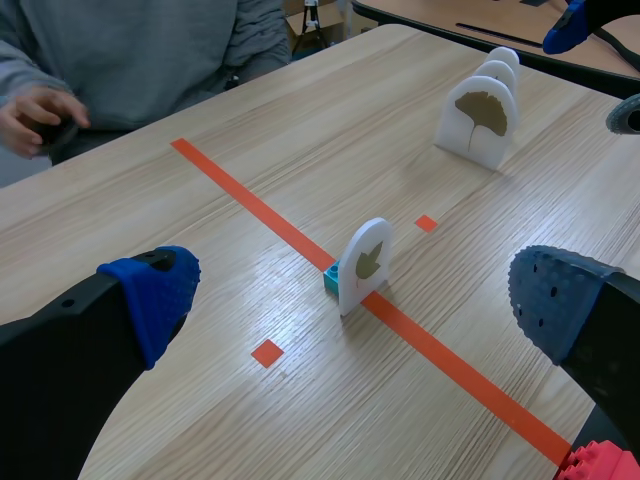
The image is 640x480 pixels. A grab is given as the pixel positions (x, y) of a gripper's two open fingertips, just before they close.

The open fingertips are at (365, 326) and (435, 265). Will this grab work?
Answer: No

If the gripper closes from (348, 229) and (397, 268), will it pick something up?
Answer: Yes

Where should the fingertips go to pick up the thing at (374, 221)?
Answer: [[329, 282], [397, 230]]

